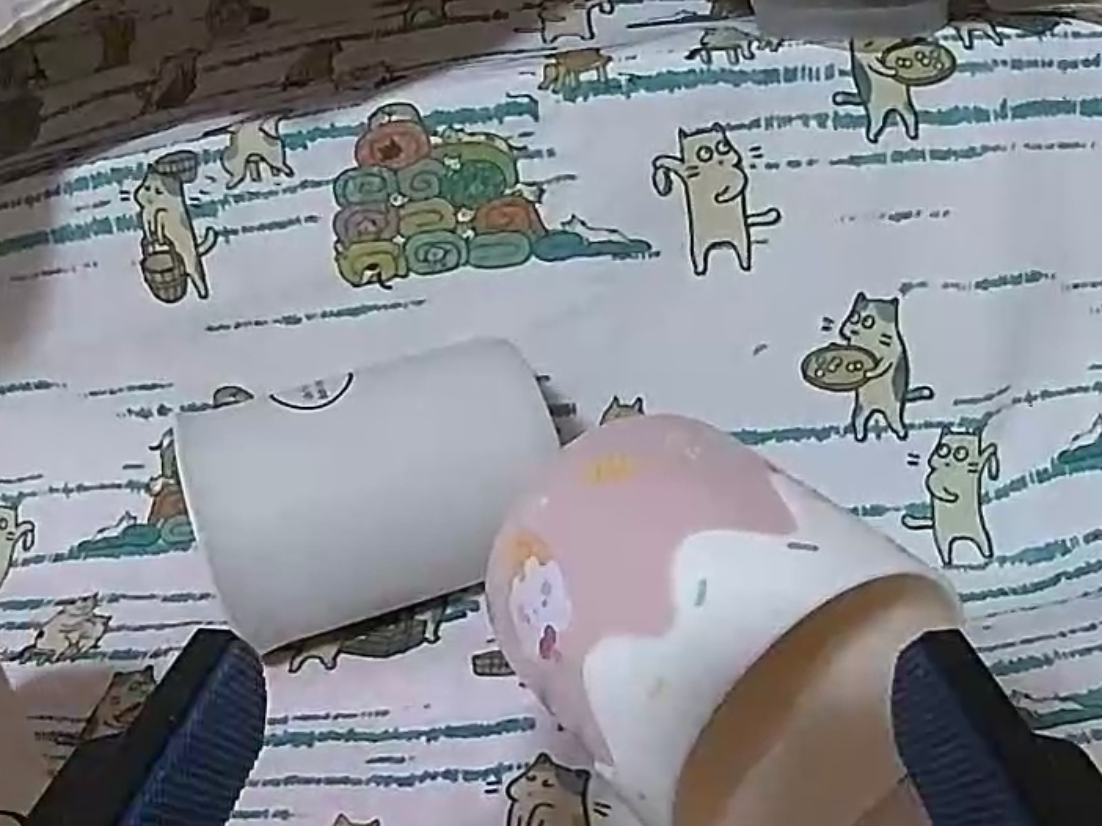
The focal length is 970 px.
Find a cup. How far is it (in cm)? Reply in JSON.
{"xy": [707, 622], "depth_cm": 17.6}
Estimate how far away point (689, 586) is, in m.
0.184
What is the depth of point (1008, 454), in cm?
33.3
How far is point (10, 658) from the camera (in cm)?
30.2
